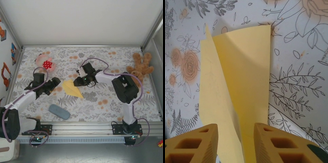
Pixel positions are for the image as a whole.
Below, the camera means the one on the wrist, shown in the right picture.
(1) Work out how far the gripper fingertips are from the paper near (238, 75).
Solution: Distance from the claw tips to the paper near (238, 75) is estimated at 0.055 meters.
